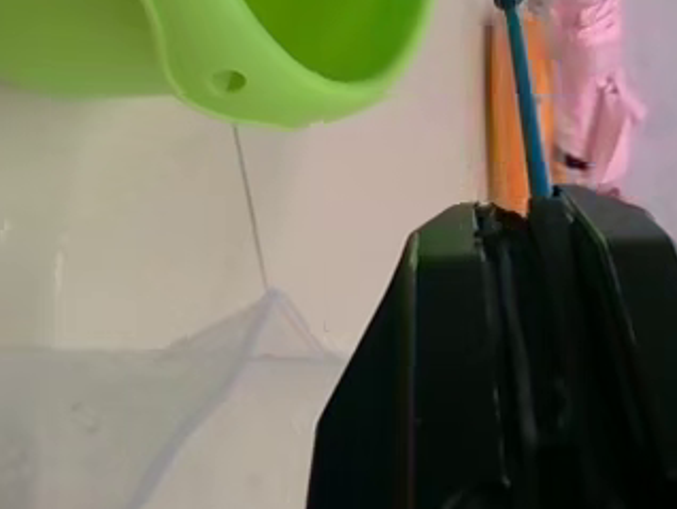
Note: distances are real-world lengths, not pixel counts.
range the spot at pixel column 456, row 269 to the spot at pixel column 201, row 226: 23.9 cm
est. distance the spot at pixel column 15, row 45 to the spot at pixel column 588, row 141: 51.6 cm
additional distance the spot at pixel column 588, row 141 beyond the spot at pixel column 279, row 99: 45.4 cm
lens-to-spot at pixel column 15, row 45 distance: 19.0 cm
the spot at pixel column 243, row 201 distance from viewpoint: 32.7 cm
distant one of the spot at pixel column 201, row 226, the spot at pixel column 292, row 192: the spot at pixel column 292, row 192
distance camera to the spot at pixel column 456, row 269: 7.2 cm
